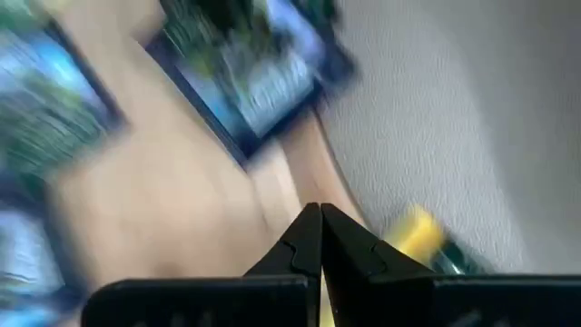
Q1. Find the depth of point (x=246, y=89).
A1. 13.6cm

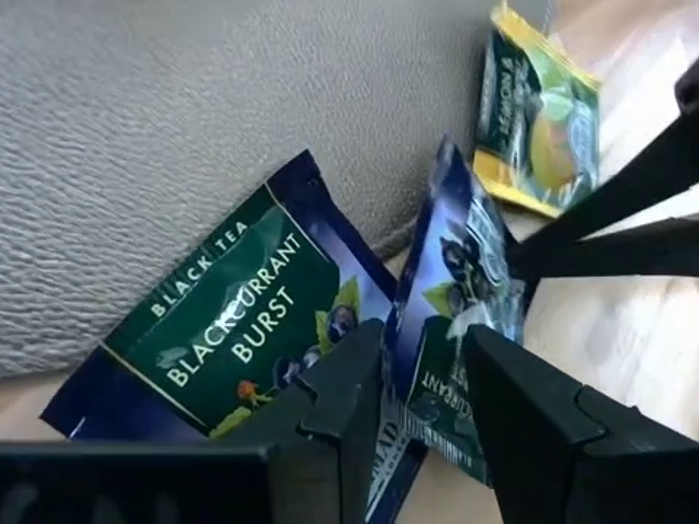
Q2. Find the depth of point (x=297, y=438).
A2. 5.8cm

